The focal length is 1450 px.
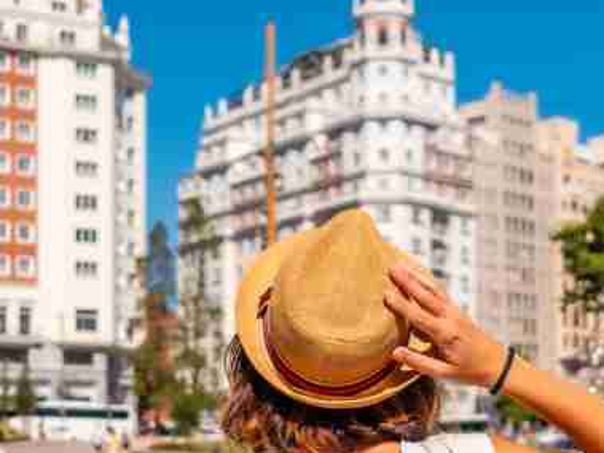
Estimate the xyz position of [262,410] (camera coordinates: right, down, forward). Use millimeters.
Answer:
(-65, 300, 2343)

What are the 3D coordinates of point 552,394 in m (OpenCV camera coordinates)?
(0.42, 0.28, 2.41)

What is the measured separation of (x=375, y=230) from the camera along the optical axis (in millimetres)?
2272

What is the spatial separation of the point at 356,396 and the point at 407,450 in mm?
158

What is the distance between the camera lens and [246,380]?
2376 millimetres

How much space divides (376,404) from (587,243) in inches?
2238

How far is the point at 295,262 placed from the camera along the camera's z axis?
87.4 inches

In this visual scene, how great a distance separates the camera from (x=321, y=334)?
7.11 ft

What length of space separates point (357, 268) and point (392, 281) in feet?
0.24

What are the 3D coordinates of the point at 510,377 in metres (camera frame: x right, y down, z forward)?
(0.35, 0.25, 2.42)

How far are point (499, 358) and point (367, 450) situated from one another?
0.89 ft

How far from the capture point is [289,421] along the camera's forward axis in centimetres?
233

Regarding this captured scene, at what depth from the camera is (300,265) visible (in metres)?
2.21

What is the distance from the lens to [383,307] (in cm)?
221

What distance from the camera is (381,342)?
2211mm

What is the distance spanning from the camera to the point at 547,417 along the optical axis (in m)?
2.48
